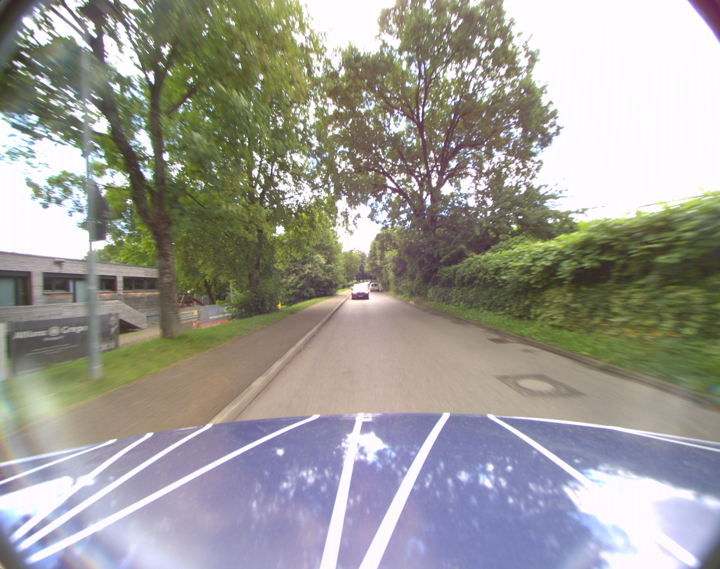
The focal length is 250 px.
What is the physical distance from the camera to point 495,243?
14220 mm

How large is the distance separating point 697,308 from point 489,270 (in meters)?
5.69

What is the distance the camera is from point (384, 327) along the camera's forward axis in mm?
9738

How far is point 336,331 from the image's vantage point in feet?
30.5

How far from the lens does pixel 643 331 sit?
4.26m

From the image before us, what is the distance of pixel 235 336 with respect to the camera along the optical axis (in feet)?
25.2

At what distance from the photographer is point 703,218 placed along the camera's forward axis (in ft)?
11.7

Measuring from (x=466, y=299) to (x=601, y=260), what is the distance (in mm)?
6423

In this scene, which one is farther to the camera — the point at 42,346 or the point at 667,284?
the point at 42,346

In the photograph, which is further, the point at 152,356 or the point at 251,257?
the point at 251,257

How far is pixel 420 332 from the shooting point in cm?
852

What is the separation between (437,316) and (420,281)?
24.5 ft

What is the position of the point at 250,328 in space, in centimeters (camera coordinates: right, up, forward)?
(-393, -147, 899)

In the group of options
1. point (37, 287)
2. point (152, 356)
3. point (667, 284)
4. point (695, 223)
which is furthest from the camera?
point (37, 287)

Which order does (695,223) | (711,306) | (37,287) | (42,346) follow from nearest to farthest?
1. (711,306)
2. (695,223)
3. (42,346)
4. (37,287)

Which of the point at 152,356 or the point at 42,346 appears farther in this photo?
the point at 42,346

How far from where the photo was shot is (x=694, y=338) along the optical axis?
3.66 metres

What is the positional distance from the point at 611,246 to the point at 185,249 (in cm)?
1423

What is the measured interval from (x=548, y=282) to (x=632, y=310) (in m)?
2.35

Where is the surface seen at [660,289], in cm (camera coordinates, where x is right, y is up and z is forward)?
(496, -4, 419)

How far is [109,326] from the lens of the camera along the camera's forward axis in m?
11.0

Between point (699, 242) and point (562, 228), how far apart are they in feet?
31.9

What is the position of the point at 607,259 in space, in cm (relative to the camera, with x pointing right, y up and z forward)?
(494, 57, 507)
